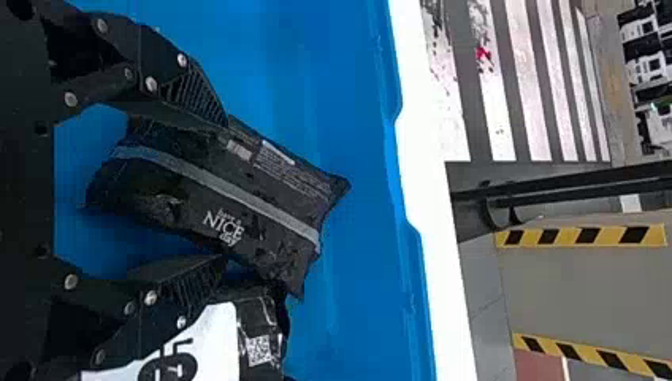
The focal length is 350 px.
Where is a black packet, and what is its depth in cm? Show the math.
Position in the image: (216, 186)
Edge pixels: (119, 144), (319, 229)
Size in pixels = √((319 − 119)² + (229 − 144)²) = 217 px
Real size ≈ 11.5 cm
Distance = focal length × real size ÷ size in pixels = 350 × 11.5 ÷ 217 = 18.5 cm
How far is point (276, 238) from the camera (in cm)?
19.3
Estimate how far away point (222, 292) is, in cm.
18.4
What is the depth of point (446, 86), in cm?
201.9
